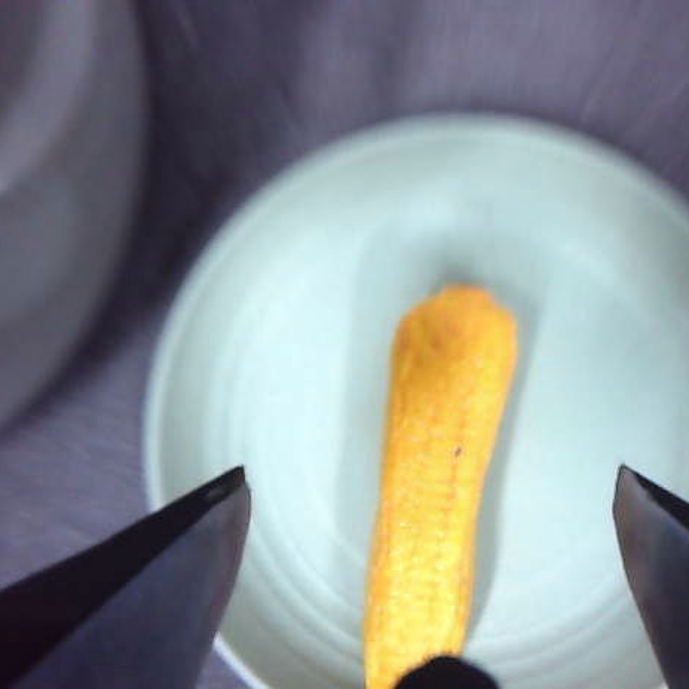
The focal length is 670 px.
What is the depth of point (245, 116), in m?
0.237
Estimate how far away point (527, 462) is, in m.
0.234
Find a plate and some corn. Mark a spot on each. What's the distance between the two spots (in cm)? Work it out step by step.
Plate: at (649, 371), depth ~ 23.2 cm
Corn: at (455, 345), depth ~ 19.7 cm
Difference across the image ~ 6.9 cm
Depth difference = 23.2 - 19.7 = 3.5 cm
Straight-line distance = sqrt(difference across the image**2 + depth difference**2) = sqrt(6.9**2 + 3.5**2) = 7.7 cm
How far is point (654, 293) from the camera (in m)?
0.227
